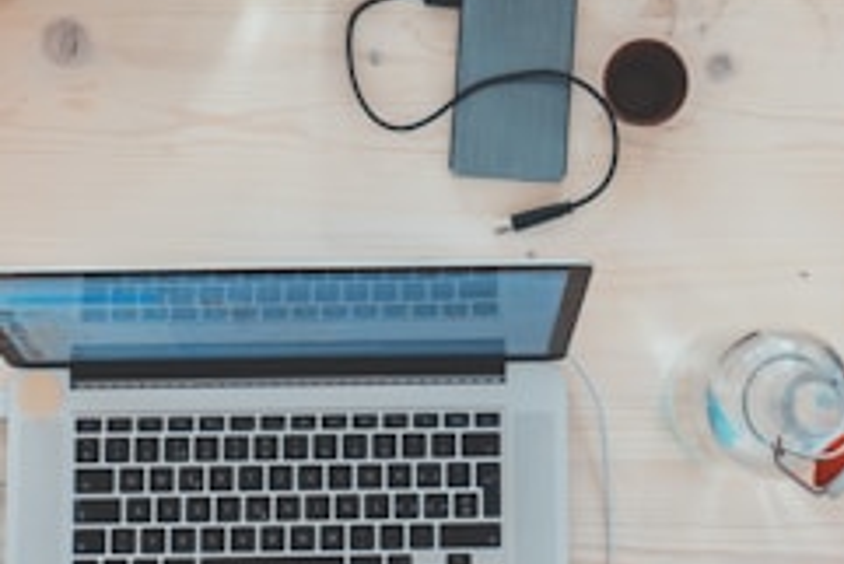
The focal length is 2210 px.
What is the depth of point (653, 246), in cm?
143.0
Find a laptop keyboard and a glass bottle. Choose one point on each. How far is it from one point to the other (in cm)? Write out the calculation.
Laptop keyboard: at (285, 499), depth ≈ 139.3 cm
Glass bottle: at (775, 408), depth ≈ 139.8 cm
Gap across the image ≈ 31.5 cm
Depth gap = 139.8 - 139.3 = 0.5 cm
Total distance = sqrt(gap across the image^2 + depth gap^2) = sqrt(31.5^2 + 0.5^2) = 31.5 cm
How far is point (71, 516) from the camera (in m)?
1.388
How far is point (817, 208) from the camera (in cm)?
143.8
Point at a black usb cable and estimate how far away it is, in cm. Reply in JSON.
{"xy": [474, 89], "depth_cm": 143.2}
